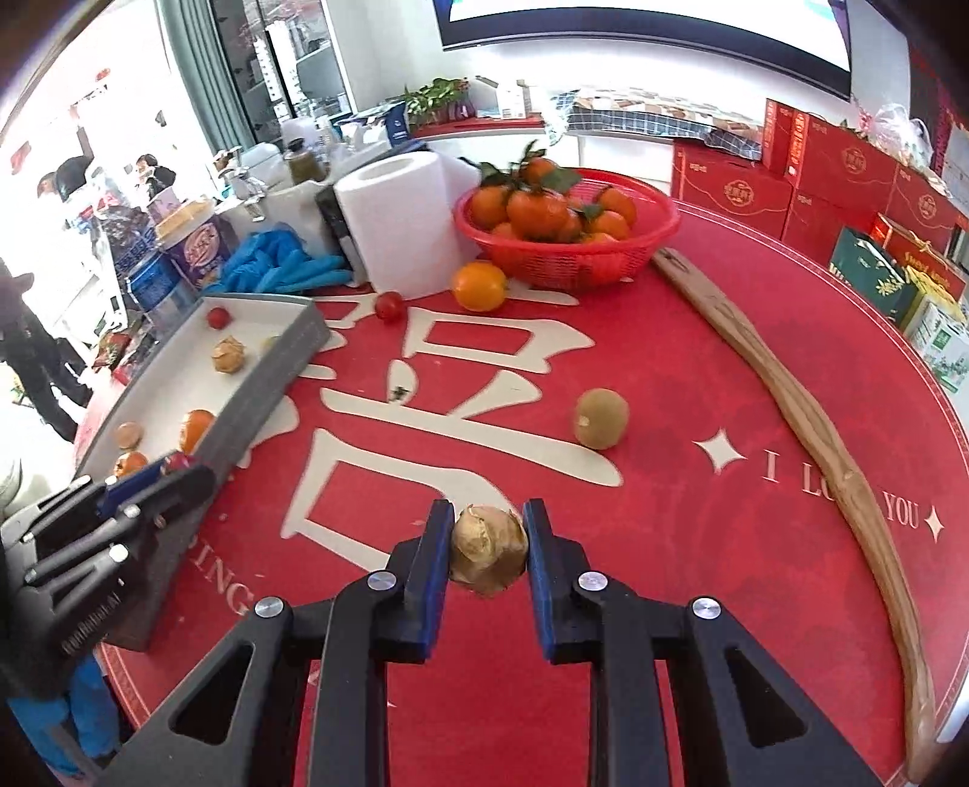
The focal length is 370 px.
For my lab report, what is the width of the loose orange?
3.7 cm
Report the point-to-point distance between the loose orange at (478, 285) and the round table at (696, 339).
14.5 cm
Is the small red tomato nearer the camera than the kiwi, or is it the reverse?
the kiwi
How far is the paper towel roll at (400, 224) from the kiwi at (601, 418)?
18.2 cm
